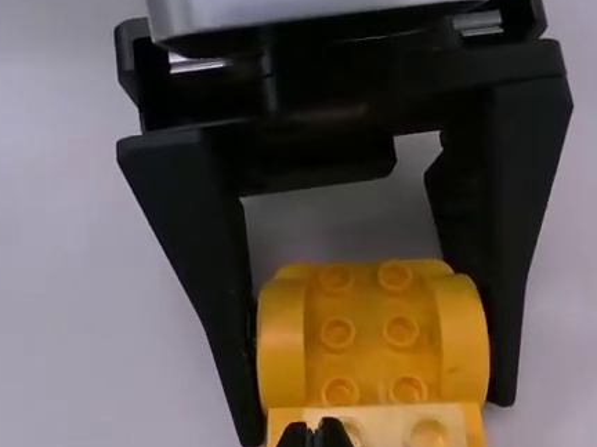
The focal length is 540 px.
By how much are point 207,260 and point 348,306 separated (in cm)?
4.0

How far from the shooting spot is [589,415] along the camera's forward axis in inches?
5.54

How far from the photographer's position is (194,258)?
0.122 meters

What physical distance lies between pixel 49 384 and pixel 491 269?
0.129 metres

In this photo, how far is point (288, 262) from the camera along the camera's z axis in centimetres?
17.9

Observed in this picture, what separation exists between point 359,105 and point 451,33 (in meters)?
0.027

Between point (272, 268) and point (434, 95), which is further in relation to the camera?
point (272, 268)

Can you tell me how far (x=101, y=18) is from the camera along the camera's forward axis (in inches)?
10.84

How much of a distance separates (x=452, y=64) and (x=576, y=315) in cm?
9.0

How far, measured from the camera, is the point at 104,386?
15.7cm

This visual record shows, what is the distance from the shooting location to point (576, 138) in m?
0.203

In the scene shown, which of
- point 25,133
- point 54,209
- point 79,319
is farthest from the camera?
point 25,133

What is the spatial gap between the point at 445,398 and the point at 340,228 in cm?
7.5

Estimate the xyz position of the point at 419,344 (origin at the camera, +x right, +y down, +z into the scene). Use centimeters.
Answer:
(3.0, 3.0, 13.4)

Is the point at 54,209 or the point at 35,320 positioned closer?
the point at 35,320

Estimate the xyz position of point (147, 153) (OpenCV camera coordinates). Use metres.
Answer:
(-0.032, -0.015, 0.118)

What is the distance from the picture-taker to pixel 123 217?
19.5cm

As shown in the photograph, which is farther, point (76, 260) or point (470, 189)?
point (76, 260)

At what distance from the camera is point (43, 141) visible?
8.79 inches

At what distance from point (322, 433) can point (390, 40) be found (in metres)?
0.082

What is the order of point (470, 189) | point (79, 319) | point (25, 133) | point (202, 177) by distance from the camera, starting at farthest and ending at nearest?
1. point (25, 133)
2. point (79, 319)
3. point (470, 189)
4. point (202, 177)

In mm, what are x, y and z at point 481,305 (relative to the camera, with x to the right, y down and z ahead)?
(44, 20, 128)

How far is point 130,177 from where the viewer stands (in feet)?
0.392
